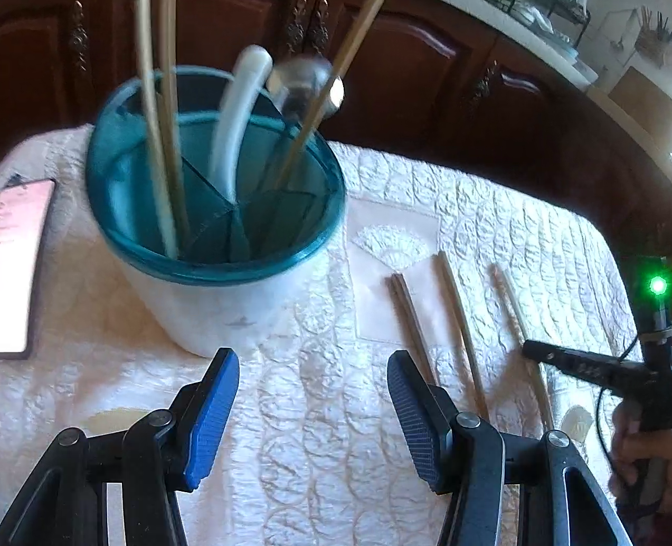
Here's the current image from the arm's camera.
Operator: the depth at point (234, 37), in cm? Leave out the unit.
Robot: 43.5
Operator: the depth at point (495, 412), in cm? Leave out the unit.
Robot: 23.0
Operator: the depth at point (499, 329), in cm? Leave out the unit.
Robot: 28.4
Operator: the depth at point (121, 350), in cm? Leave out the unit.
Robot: 17.1
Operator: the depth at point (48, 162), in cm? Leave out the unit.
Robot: 19.4
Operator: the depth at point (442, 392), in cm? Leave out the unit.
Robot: 9.0
